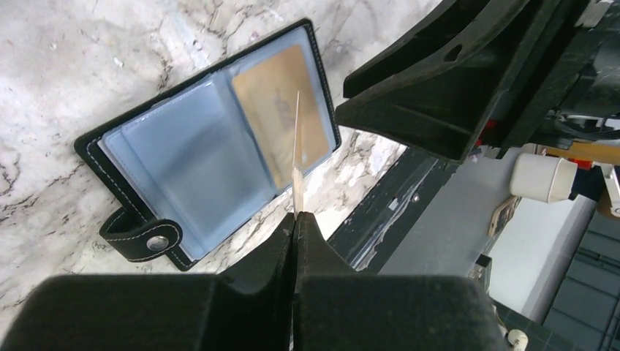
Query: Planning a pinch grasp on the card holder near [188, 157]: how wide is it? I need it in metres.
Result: 0.096
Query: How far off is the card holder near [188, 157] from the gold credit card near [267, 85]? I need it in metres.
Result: 0.065
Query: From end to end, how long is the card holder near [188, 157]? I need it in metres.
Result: 0.159
